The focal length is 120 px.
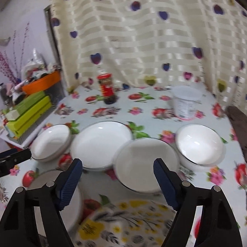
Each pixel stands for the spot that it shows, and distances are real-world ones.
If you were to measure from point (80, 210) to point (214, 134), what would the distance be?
12.87 inches

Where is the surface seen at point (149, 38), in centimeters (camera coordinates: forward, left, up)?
(43.0, -12.6, 39.9)

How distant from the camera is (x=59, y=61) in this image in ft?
2.060

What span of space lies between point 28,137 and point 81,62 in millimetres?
499

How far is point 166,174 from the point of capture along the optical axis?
80 millimetres

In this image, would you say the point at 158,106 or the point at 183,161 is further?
the point at 158,106

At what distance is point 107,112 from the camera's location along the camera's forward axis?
47.0cm

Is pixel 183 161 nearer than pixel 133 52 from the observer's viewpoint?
Yes

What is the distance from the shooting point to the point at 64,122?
471 mm

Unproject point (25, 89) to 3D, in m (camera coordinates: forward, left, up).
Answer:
(0.562, 0.653, 0.241)

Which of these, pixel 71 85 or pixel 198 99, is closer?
pixel 198 99

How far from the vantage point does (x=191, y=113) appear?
34.0cm

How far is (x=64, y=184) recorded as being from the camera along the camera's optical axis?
0.066 m

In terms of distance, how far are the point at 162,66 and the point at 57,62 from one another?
0.659m

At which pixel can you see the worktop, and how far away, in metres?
[155,114], 0.414 metres

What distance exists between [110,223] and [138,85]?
2.031 feet

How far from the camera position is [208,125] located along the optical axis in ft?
1.048

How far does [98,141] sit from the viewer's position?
13.52 inches
